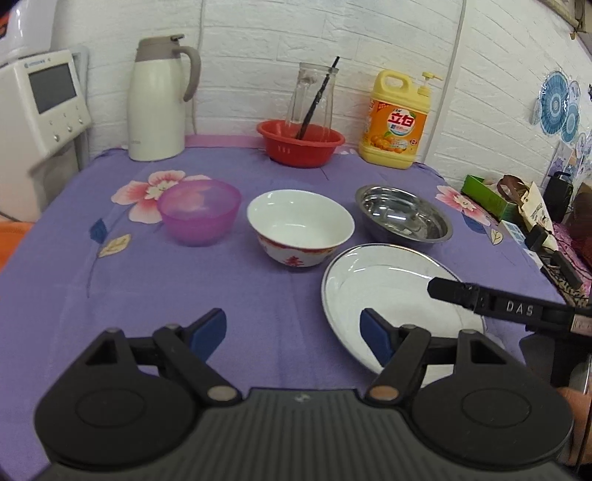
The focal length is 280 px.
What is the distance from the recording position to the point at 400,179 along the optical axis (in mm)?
579

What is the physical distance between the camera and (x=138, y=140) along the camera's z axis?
440 mm

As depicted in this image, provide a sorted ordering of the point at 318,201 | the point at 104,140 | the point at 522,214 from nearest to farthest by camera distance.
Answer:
the point at 318,201 → the point at 104,140 → the point at 522,214

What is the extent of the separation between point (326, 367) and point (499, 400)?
17.6 cm

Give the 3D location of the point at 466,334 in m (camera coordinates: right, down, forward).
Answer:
(0.060, 0.033, 0.086)

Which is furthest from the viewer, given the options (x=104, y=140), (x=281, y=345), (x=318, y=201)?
(x=104, y=140)

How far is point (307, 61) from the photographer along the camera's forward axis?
53.8cm

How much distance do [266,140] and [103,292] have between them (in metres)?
0.407

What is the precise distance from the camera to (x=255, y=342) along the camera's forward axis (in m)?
0.217

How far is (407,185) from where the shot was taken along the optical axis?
1.833 feet

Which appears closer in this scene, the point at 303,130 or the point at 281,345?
the point at 281,345

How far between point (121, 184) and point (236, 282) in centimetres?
30.0

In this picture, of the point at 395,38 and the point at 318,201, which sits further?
the point at 395,38

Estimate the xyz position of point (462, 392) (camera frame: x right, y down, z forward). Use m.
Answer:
(0.039, 0.036, 0.054)

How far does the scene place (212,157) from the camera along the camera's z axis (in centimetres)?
51.5

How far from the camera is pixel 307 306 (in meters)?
0.258

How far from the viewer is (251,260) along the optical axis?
0.295 meters

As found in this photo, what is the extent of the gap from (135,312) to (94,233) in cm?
15.4

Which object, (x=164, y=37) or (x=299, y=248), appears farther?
(x=164, y=37)

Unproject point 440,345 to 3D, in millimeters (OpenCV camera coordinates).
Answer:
(49, 36, 88)

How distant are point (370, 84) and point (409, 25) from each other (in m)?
0.214

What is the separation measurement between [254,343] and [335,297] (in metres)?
0.083

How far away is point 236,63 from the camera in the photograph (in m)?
0.508
